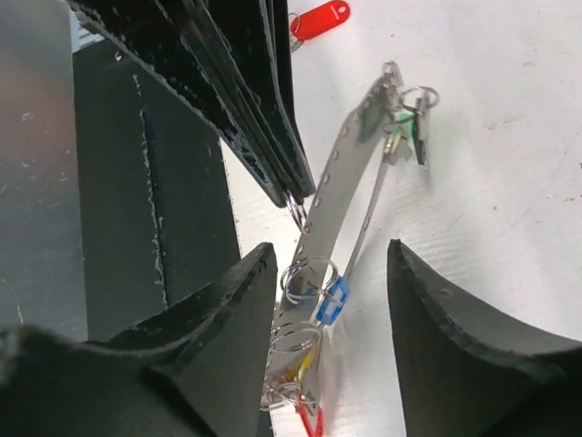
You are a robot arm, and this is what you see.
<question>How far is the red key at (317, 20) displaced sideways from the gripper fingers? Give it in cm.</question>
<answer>1.2 centimetres to the left</answer>
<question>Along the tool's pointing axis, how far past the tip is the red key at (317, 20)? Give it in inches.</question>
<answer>9.5 inches</answer>
